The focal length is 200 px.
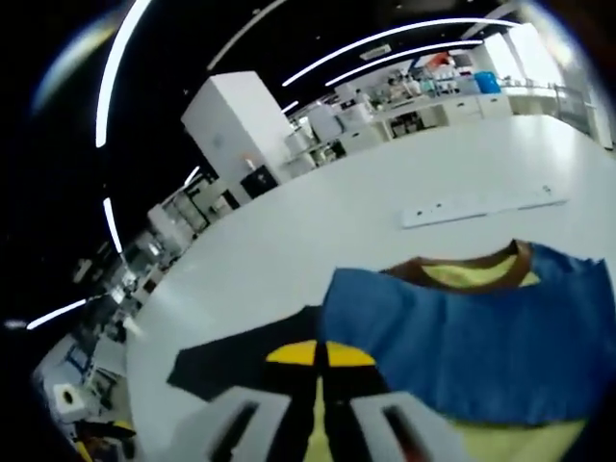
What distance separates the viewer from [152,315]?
2.163ft

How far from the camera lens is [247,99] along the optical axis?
2173mm

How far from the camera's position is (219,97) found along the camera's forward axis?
6.175 ft

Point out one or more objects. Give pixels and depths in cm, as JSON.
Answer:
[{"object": "blue panel", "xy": [480, 342], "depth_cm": 10.7}]

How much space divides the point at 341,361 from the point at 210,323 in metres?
0.357

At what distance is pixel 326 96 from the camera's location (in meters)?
5.439

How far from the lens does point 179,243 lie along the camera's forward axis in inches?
191.87

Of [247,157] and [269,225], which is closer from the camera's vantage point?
[269,225]

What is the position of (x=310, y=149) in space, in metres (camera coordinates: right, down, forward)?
(-0.087, -1.162, 2.185)

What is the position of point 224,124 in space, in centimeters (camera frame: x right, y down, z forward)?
(-126.0, -167.8, 216.0)

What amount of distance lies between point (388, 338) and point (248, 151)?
2775mm

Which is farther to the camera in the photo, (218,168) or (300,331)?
(218,168)

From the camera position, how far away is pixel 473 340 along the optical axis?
4.44 inches

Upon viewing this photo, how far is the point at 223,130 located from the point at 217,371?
9.575 feet

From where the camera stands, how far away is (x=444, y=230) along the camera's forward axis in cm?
22.9

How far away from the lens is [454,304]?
146 millimetres

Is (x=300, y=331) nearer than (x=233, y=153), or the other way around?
(x=300, y=331)

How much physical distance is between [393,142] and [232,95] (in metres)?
2.530
